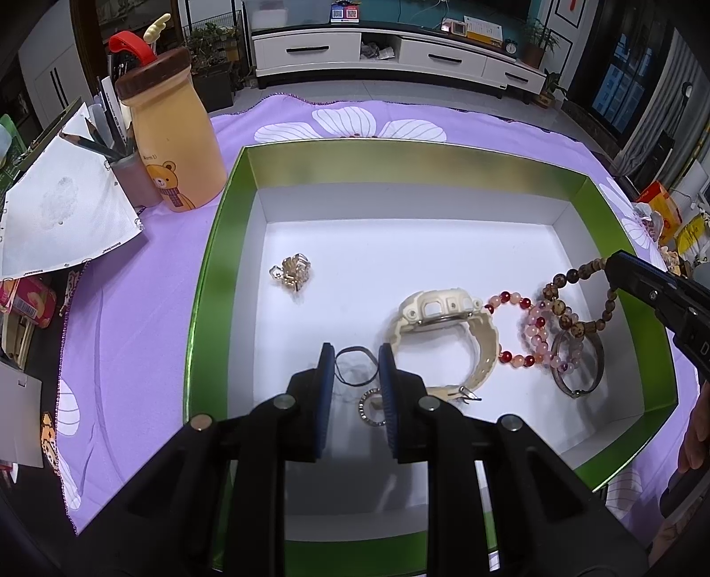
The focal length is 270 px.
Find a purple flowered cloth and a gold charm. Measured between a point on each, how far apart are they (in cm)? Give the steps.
Purple flowered cloth: pixel (132, 313), depth ≈ 15.7 cm
Gold charm: pixel (294, 271), depth ≈ 16.5 cm
Gap in the image plane ≈ 13.8 cm
Depth gap = 16.5 − 15.7 = 0.8 cm
Straight-line distance = √(gap in the image plane² + depth gap²) = √(13.8² + 0.8²) = 13.8 cm
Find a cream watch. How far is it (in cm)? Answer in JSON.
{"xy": [432, 309], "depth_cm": 13.3}
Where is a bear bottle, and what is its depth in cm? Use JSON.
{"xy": [176, 139], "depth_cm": 15.4}
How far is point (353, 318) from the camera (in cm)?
16.8
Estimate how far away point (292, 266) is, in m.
0.165
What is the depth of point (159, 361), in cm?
14.4
